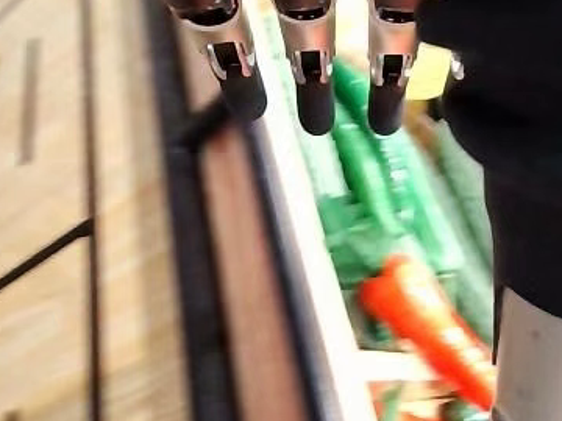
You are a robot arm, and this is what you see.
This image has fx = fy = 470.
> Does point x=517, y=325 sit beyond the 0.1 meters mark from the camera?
Nope
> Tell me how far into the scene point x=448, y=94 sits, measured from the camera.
6.5 centimeters
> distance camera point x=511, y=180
5.7 centimeters
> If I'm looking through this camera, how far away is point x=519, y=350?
7.1 centimeters
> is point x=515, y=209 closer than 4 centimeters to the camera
Nope
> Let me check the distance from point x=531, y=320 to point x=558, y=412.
1.9 centimeters
